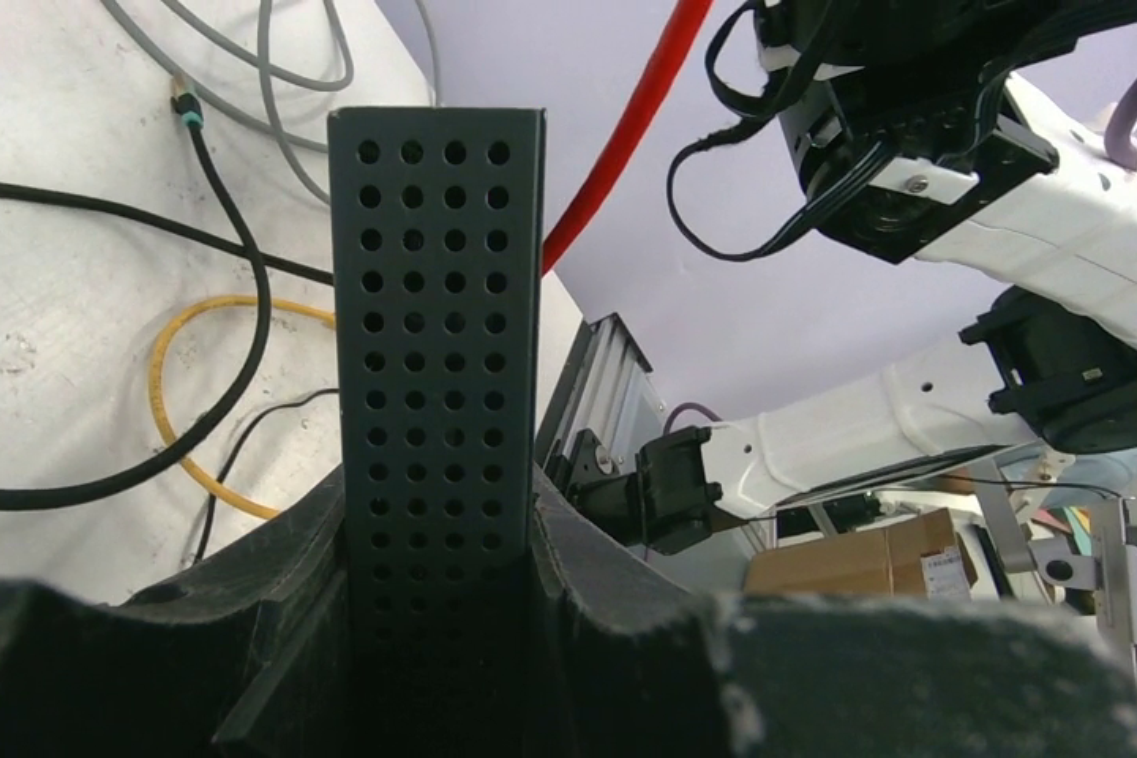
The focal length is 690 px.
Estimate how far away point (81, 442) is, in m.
0.314
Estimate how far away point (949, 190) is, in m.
0.218
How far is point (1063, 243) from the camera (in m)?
0.260
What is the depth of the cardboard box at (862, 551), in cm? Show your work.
Physical size ≈ 22.6 cm
Edge pixels: (775, 549), (966, 554)
Size in pixels = √((966 - 775)² + (554 - 549)²) = 191 px
Distance from the camera = focal length · physical size / size in pixels = 690 · 22.6 / 191 = 81.6 cm
